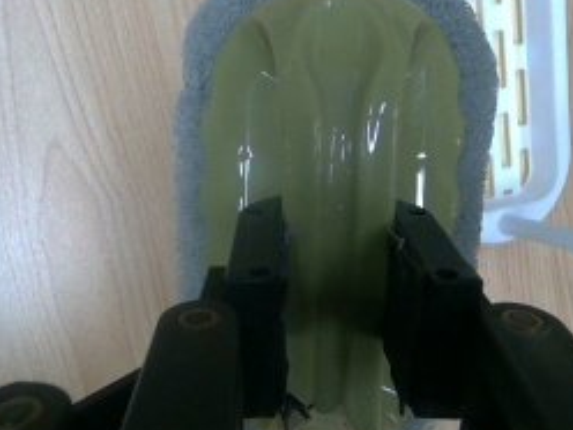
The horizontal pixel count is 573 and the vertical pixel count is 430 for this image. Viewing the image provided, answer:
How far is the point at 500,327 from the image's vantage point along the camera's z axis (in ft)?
0.23

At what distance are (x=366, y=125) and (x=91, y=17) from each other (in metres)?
0.12

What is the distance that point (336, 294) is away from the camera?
0.09m

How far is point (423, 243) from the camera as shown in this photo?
8.5cm

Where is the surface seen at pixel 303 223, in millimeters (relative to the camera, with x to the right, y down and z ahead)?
(3, 2, 93)

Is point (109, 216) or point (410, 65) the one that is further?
point (109, 216)

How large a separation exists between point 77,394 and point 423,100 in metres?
0.16

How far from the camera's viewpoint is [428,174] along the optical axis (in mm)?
110

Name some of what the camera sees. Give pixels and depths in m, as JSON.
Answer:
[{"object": "green scrubber", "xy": [336, 116], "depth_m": 0.091}]

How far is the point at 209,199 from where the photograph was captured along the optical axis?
11.1cm

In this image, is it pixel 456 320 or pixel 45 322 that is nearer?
pixel 456 320

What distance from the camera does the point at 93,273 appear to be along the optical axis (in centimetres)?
18.2

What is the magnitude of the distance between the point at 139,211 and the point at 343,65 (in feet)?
0.38

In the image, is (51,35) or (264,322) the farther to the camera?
(51,35)

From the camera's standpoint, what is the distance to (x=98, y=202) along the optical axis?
179 mm

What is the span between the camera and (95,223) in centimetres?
17.9

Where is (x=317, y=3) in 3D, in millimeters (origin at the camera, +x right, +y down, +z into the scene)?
(6, -38, 90)

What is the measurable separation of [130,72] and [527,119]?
15.5 cm
